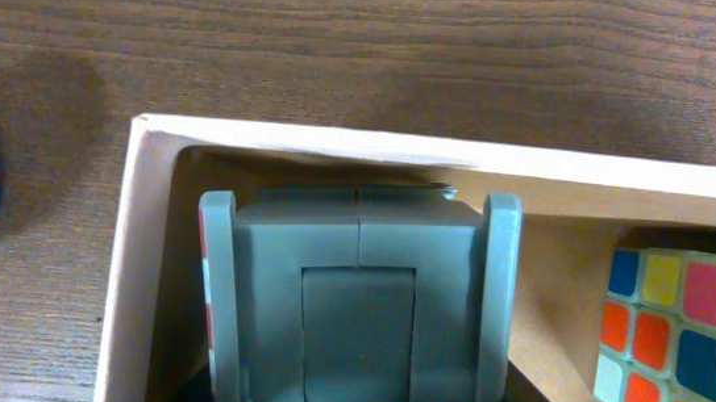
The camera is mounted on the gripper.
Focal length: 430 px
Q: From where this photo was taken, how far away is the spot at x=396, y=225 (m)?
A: around 0.066 m
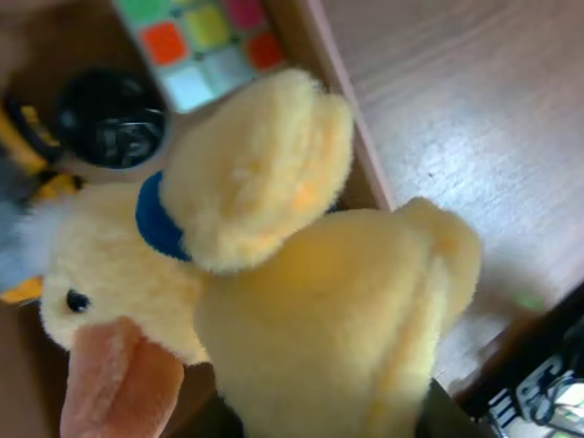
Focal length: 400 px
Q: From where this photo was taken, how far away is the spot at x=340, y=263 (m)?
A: around 0.069 m
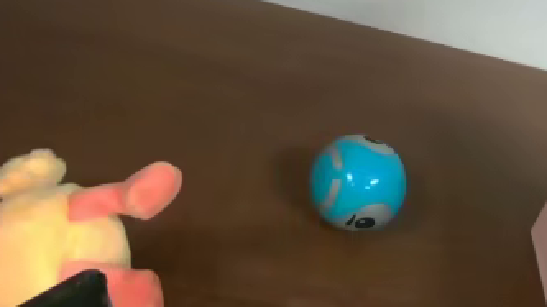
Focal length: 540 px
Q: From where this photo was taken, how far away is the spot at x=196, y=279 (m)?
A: around 0.305 m
